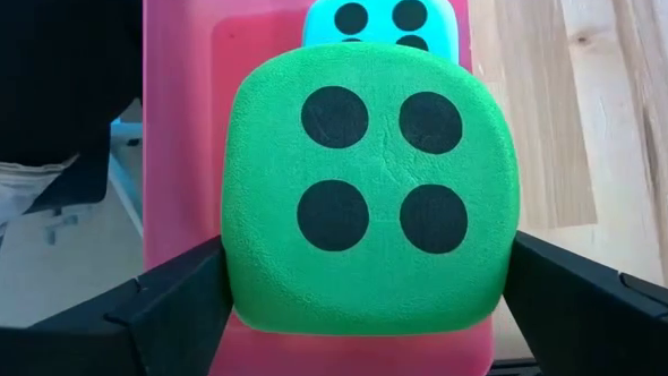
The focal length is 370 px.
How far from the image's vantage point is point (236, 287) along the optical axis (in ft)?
0.299

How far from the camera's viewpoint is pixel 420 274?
8.7 cm

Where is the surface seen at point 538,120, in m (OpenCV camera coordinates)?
(0.139, -0.046, 0.246)

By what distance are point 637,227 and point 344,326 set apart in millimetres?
243

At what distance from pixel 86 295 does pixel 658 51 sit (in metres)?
1.456

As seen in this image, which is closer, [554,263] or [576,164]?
[554,263]

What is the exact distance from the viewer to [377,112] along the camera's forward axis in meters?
0.090

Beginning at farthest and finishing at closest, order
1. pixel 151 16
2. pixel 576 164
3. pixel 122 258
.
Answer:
pixel 122 258, pixel 576 164, pixel 151 16

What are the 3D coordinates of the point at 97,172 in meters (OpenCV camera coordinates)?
(-0.439, -0.029, 0.687)

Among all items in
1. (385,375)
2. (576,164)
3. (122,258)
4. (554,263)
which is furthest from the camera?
(122,258)

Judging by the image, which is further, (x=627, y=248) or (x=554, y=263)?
(x=627, y=248)

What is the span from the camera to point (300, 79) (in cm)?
9.1

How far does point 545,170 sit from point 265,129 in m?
0.221

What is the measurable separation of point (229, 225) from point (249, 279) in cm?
1.4

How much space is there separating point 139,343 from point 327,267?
41 millimetres

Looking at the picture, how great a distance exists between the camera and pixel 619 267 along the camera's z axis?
0.233 m

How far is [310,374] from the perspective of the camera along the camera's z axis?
187mm

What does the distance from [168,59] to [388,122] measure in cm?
19.4

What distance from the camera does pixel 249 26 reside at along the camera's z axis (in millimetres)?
279

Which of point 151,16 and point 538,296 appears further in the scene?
point 151,16

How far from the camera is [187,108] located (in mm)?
255

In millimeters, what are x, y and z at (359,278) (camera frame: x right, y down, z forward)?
(6, 21, 87)

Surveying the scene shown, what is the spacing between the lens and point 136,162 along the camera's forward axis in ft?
3.794
